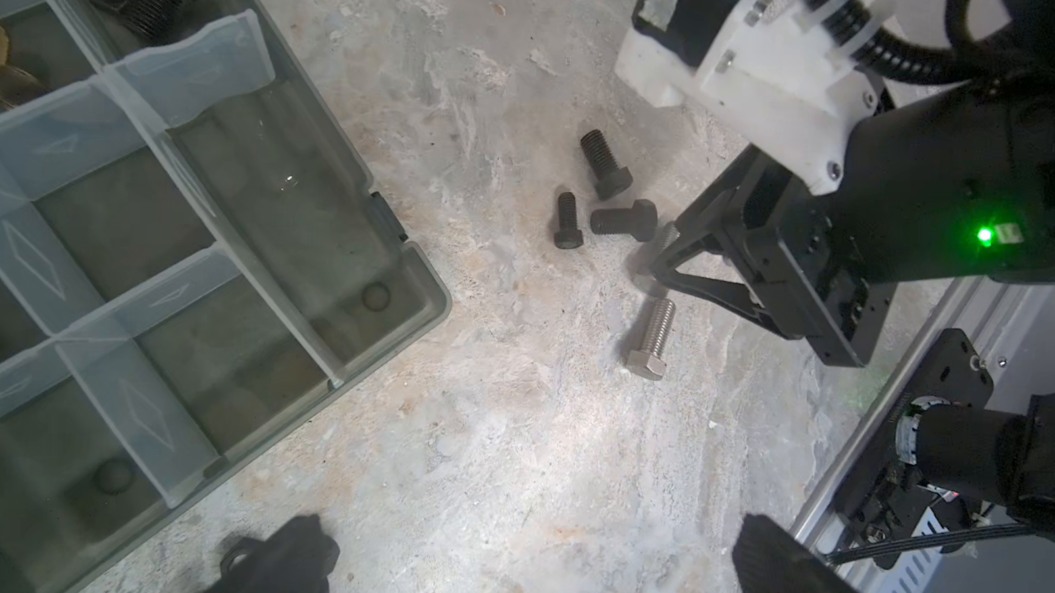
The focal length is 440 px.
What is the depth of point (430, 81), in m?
0.268
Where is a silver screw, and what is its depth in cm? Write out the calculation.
Location: (645, 362)
Edge pixels: (641, 376), (673, 302)
Size in pixels = sqrt((673 - 641)^2 + (376 - 302)^2) = 81 px
Actual size ≈ 5.1 cm
Depth = focal length * actual size / size in pixels = 440 * 5.1 / 81 = 27.7 cm
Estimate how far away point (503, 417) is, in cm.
26.8
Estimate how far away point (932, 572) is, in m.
0.375
